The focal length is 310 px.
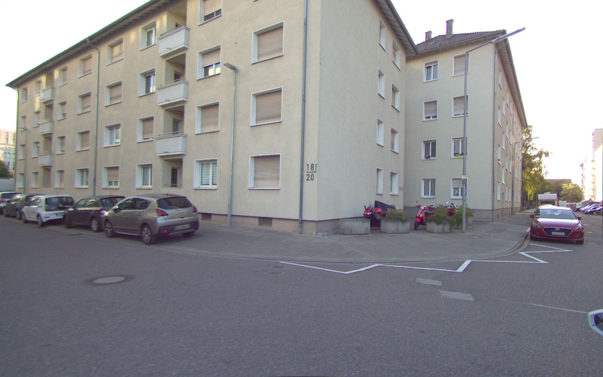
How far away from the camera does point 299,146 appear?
1231 centimetres

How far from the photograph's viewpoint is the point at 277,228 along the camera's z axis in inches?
494

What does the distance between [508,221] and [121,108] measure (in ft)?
89.5

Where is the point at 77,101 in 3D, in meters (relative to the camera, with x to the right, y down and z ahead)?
(-17.70, -6.70, 24.16)

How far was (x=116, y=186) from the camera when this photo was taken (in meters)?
20.3

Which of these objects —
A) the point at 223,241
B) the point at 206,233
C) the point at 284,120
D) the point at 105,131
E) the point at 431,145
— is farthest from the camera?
the point at 431,145

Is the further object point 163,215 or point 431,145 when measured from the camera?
point 431,145

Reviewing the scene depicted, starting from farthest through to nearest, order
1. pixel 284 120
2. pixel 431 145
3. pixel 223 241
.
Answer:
pixel 431 145
pixel 284 120
pixel 223 241

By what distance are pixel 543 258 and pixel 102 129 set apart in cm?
2521

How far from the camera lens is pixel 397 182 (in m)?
21.5

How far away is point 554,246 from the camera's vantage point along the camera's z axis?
10.7 meters

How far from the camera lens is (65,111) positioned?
82.5ft

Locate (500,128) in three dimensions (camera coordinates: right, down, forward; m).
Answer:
(18.23, -5.60, 28.72)

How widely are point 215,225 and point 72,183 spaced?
58.6 ft

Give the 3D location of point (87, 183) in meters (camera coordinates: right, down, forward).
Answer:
(-15.89, -0.51, 22.66)

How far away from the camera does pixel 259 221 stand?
13926mm

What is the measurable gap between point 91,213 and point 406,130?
915 inches

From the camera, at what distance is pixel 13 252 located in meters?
7.69

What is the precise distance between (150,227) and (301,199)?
17.9 feet

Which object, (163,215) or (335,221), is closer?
(163,215)

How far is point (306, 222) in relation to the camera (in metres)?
12.3

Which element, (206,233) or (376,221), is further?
(376,221)

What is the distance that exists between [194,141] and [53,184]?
18.4 meters
